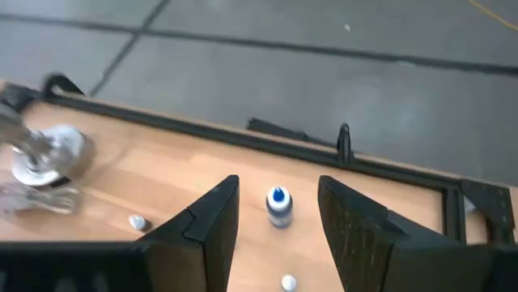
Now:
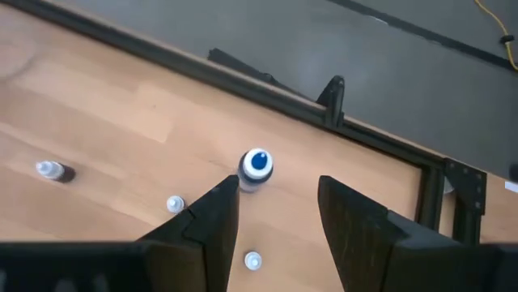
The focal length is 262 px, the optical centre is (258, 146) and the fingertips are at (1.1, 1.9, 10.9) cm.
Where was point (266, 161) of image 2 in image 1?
[284, 194]
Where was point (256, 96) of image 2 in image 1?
[281, 151]
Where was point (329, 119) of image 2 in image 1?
[341, 159]
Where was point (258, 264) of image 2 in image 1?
[293, 285]
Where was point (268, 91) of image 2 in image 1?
[289, 145]
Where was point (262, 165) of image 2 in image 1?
[281, 197]
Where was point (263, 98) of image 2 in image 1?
[288, 151]
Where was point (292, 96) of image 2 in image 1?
[309, 145]
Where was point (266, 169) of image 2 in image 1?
[285, 200]
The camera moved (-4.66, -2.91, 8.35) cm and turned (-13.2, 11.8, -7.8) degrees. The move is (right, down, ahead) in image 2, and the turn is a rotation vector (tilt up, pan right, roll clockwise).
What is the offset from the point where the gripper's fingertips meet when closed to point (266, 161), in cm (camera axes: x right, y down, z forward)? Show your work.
In image 1: (284, 194)
Lens distortion: small
Without the rotation = (284, 194) rotated by (13.2, -11.8, 7.8) degrees = (227, 132)
Shift in x = 227 − 266 = -39 px
Pixels from centre = 227 − 258 = -31 px
Depth = (focal length × move right − pixels from centre × move ahead) ÷ shift = (262 × (-4.66) − (-31) × 8.35) ÷ (-39) = (-1220.92 − (-258.85)) ÷ (-39) = -962.07 ÷ (-39) = 24.7 cm
Right of the camera = (x − centre x) × depth ÷ focal length = (266 − 258) × 24.7 ÷ 262 = 0.8 cm
Down from the camera = (y − centre y) × depth ÷ focal length = (161 − 146) × 24.7 ÷ 262 = 1.4 cm
Offset = (right, down, depth) − fingertips = (0.8, 1.4, 24.7) − (1.1, 1.9, 10.9) = (-0.3, -0.5, 13.8) cm
If I closed now, would that point be between the fingertips? no
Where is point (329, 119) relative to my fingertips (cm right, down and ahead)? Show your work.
In image 1: (341, 159)
Lens distortion: small
Without the rotation = (341, 159) rotated by (13.2, -11.8, 7.8) degrees = (287, 106)
Shift in x = 287 − 329 = -42 px
Pixels from centre = 287 − 258 = 29 px
Depth = (focal length × move right − pixels from centre × move ahead) ÷ shift = (262 × (-4.66) − 29 × 8.35) ÷ (-42) = (-1220.92 − 242.15) ÷ (-42) = -1463.07 ÷ (-42) = 34.8 cm
Right of the camera = (x − centre x) × depth ÷ focal length = (329 − 258) × 34.8 ÷ 262 = 9.4 cm
Down from the camera = (y − centre y) × depth ÷ focal length = (119 − 146) × 34.8 ÷ 262 = -3.6 cm
Offset = (right, down, depth) − fingertips = (9.4, -3.6, 34.8) − (1.1, 1.9, 10.9) = (8.3, -5.5, 23.9) cm
If I closed now, would that point be between the fingertips? no
